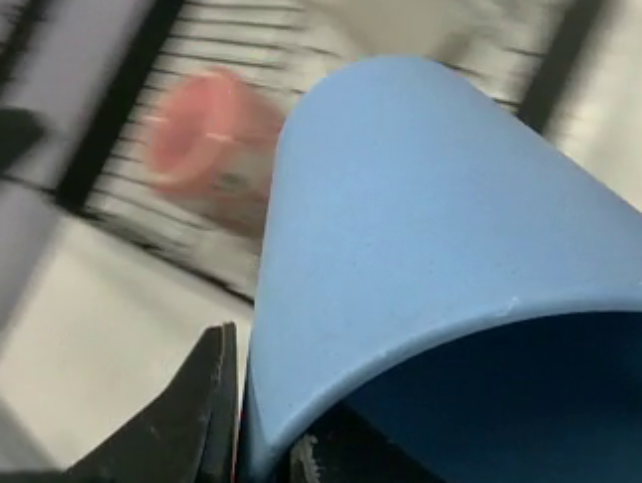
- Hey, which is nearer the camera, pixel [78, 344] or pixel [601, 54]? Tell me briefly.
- Pixel [601, 54], I think.
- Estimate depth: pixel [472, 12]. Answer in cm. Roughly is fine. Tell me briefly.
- That's 50 cm.
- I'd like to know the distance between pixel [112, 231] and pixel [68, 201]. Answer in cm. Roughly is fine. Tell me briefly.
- 5 cm
